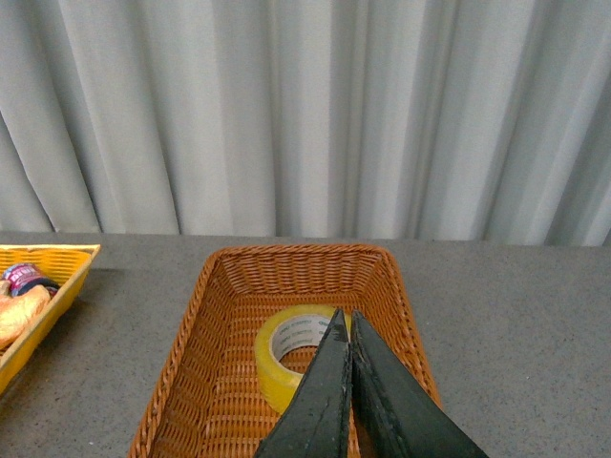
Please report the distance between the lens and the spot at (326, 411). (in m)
around 0.065 m
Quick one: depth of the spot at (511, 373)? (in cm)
around 41.9 cm
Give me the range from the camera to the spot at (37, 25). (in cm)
around 52.1 cm
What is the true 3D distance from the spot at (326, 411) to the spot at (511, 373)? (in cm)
around 43.8 cm
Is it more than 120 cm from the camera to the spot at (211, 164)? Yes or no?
no
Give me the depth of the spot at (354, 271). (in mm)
around 520 mm
